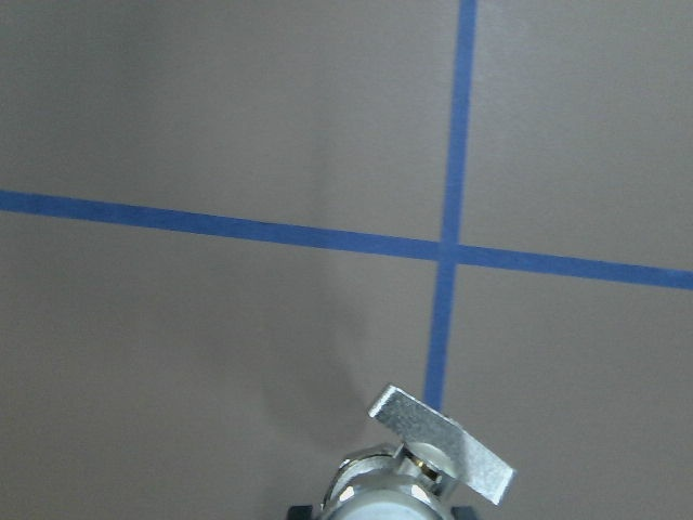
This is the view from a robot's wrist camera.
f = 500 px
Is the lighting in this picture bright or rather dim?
Rather dim.
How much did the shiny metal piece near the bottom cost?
Can't tell from the photo.
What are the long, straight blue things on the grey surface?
They are blue lines, probably strips of tape, that cross each other.
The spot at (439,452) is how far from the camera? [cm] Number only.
16.4
